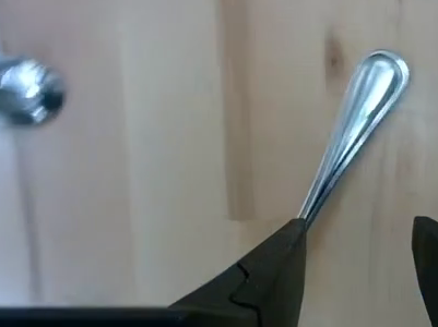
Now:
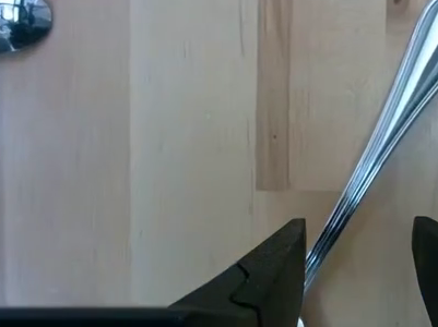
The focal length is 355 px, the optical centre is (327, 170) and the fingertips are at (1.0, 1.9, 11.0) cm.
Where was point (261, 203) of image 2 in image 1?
[233, 230]
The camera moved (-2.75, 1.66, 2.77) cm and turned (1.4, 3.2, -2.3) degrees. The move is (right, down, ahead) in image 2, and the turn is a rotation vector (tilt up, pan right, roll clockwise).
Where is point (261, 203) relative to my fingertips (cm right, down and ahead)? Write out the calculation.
In image 1: (233, 230)
Lens distortion: small
Without the rotation = (233, 230) rotated by (-1.4, -3.2, 2.3) degrees = (208, 236)
Parallax in x = 208 - 261 = -53 px
Pixels from centre = 208 - 327 = -119 px
Depth = (focal length · move right - pixels from centre · move ahead) / parallax = (355 · (-2.75) - (-119) · 2.77) / (-53) = (-976.25 - (-329.63)) / (-53) = -646.62 / (-53) = 12.2 cm
Right of the camera = (x - centre x) · depth / focal length = (261 - 327) · 12.2 / 355 = -2.3 cm
Down from the camera = (y - centre y) · depth / focal length = (203 - 170) · 12.2 / 355 = 1.1 cm
Offset = (right, down, depth) - fingertips = (-2.3, 1.1, 12.2) - (1.0, 1.9, 11.0) = (-3.3, -0.8, 1.2) cm
Would closing now pinch that exact spot? maybe
